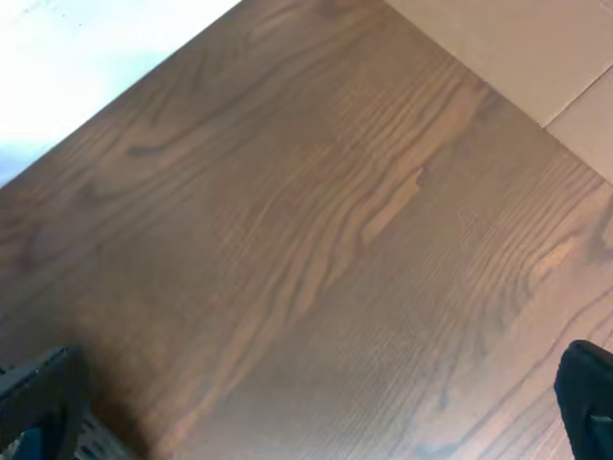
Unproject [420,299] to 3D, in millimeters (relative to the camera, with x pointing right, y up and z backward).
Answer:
(130, -79, -465)

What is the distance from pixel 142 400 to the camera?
44.3 cm

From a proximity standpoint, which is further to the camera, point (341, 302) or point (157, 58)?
point (157, 58)

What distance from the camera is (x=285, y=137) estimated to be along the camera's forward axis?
20.32 inches

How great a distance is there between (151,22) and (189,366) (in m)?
0.39

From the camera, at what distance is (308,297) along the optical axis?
0.47 m

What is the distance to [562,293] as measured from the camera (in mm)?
464

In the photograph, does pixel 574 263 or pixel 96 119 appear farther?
pixel 96 119

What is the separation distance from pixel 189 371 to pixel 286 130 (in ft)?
0.98

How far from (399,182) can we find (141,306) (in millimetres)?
329

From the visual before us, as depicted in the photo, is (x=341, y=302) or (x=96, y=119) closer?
(x=341, y=302)

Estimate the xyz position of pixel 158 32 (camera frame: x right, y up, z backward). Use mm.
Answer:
(-177, 238, -506)

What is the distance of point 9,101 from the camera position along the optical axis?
431 mm

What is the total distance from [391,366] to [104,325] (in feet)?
1.04

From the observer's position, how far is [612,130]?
1.480 feet

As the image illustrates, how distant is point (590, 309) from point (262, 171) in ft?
1.37

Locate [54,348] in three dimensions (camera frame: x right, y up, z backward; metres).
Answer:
(-0.269, -0.127, -0.457)

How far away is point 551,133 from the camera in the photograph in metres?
0.51

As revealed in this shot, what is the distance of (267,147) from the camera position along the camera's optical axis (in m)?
0.51

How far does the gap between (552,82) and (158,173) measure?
0.48 meters

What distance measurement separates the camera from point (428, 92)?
53.0 centimetres
